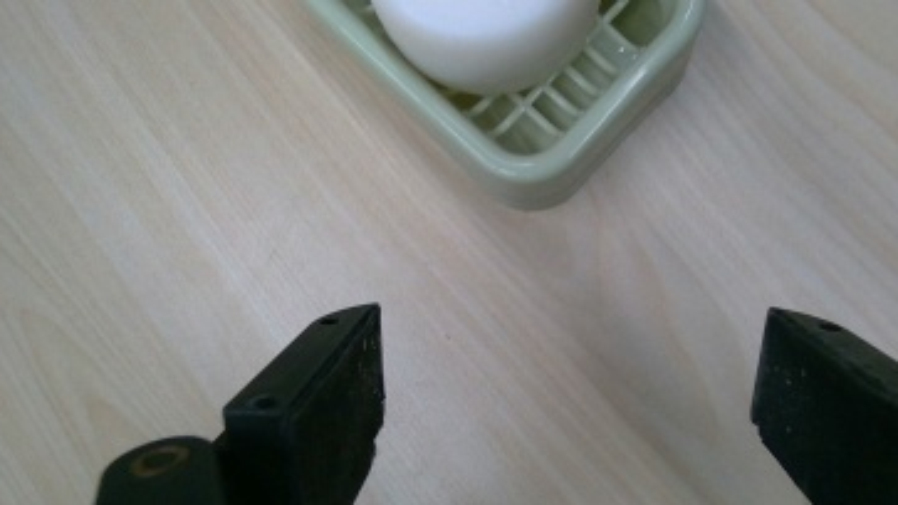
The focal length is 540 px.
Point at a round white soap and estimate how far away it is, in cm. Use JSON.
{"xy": [488, 45], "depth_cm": 13.5}
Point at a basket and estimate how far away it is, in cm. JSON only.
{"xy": [530, 139], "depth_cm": 16.9}
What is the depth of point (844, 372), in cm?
7.5
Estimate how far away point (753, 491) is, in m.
0.177
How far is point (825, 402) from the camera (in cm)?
7.9
